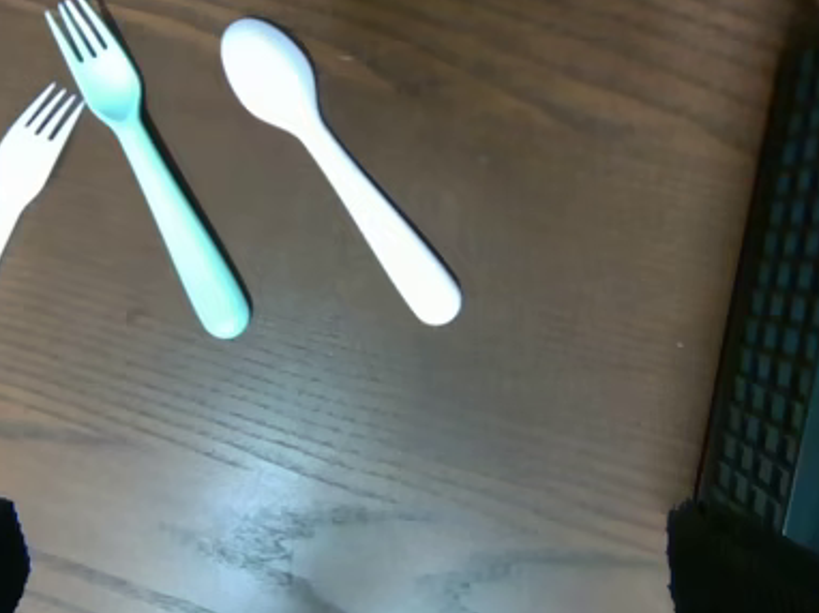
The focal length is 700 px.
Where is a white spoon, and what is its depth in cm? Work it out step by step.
Location: (269, 67)
Endpoints: (235, 22), (437, 325)
Apparent size = √((437 − 235)² + (325 − 22)²) = 364 px
True size ≈ 16.0 cm
Distance from the camera = focal length × true size / apparent size = 700 × 16.0 / 364 = 30.8 cm
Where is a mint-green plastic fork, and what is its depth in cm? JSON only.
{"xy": [97, 56], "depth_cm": 30.5}
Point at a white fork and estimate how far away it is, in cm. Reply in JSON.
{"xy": [35, 140], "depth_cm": 30.9}
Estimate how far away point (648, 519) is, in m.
0.31
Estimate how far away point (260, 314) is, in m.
0.32
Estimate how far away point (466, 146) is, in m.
0.30
